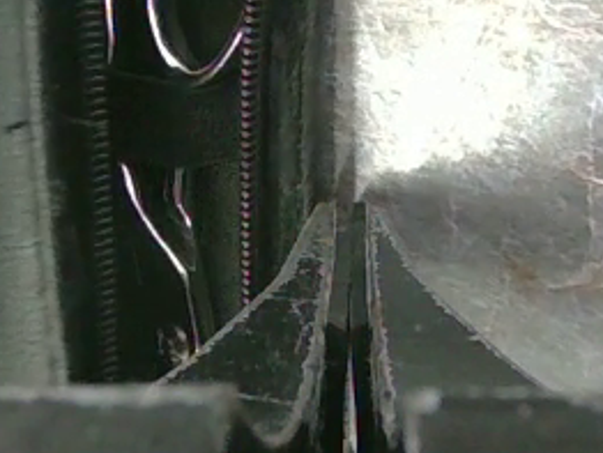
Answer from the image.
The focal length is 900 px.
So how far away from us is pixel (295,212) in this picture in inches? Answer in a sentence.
The camera's distance to pixel (295,212) comes out to 6.1 inches.
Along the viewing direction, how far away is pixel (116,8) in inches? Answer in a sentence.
Pixel (116,8) lies at roughly 6.1 inches from the camera.
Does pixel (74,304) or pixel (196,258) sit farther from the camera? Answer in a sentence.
Between pixel (196,258) and pixel (74,304), the one that lies farther from the camera is pixel (196,258).
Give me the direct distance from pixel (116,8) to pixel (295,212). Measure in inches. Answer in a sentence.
Taking depth into account, pixel (116,8) and pixel (295,212) are 1.9 inches apart.
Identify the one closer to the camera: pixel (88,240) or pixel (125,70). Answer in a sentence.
Of pixel (88,240) and pixel (125,70), the lower depth value goes to pixel (88,240).
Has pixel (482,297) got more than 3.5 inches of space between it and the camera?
yes
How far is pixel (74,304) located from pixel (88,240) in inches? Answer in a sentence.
A straight line from pixel (74,304) to pixel (88,240) would be 0.4 inches long.
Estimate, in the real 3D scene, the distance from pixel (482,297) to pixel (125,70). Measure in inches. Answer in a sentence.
A string stretched from pixel (482,297) to pixel (125,70) would measure 2.8 inches.
